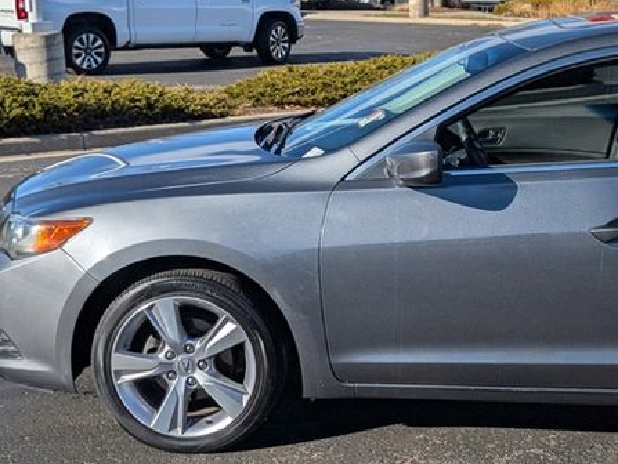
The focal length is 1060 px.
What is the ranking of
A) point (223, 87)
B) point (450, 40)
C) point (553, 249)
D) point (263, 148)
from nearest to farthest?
1. point (553, 249)
2. point (263, 148)
3. point (223, 87)
4. point (450, 40)

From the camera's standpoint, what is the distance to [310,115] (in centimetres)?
506

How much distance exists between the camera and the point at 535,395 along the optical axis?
3.88m

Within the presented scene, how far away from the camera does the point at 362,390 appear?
3959mm

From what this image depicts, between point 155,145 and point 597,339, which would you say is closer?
point 597,339

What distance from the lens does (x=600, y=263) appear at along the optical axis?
3.68 meters

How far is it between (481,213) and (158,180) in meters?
1.24

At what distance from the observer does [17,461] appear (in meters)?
4.04

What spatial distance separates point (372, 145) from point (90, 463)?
1582mm

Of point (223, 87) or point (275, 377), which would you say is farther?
point (223, 87)

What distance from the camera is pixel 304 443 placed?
163 inches

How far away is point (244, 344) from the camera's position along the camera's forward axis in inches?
156

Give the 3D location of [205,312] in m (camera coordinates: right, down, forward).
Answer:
(-0.39, 0.30, 3.99)

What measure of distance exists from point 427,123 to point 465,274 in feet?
1.93

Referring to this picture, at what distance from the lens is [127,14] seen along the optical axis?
1687 cm

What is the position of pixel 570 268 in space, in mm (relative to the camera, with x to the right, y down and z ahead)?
(924, 130, 3701)

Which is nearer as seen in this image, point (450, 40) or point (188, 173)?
point (188, 173)

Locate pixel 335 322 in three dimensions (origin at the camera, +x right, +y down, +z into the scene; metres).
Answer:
(0.10, 0.33, 3.86)

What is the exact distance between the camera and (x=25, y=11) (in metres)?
13.1

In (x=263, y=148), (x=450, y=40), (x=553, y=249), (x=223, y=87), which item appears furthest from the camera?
(x=450, y=40)

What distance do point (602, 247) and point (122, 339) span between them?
1790 mm

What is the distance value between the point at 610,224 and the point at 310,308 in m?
1.12

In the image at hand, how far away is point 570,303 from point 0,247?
2153 millimetres
